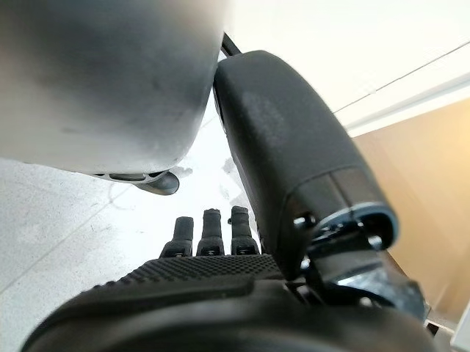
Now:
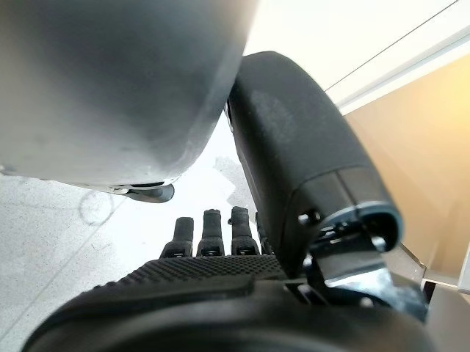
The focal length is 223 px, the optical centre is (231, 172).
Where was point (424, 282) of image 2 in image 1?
[426, 323]
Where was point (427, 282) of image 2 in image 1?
[429, 324]
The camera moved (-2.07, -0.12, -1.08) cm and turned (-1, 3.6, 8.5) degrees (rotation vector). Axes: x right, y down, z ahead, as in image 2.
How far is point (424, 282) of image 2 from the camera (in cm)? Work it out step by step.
Same point in image 1: (426, 323)
Lens distortion: small
Corrected for the turn = (426, 323) rotated by (1, -3.6, -8.5) degrees = (419, 282)
Parallax in x = 419 − 424 = -5 px, too small to triangulate
Depth ≈ 92.1 cm
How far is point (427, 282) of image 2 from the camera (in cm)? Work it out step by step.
Same point in image 1: (429, 324)
Lens distortion: small
Corrected for the turn = (429, 324) rotated by (1, -3.6, -8.5) degrees = (422, 283)
Parallax in x = 422 − 427 = -5 px, too small to triangulate
Depth ≈ 91.7 cm
